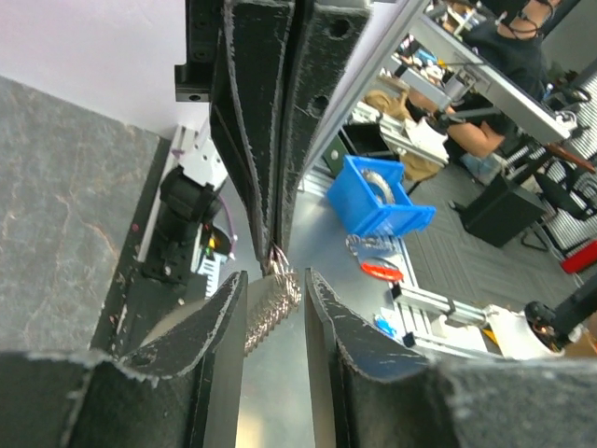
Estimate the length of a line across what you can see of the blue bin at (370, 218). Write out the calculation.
Real size ~ 18.6 cm
Opposite edges: (377, 235), (387, 161)
Apparent size = sqrt((387 - 377)**2 + (235 - 161)**2) = 75 px
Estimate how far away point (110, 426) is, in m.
0.04
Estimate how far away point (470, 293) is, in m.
2.56
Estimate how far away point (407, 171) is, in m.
1.50
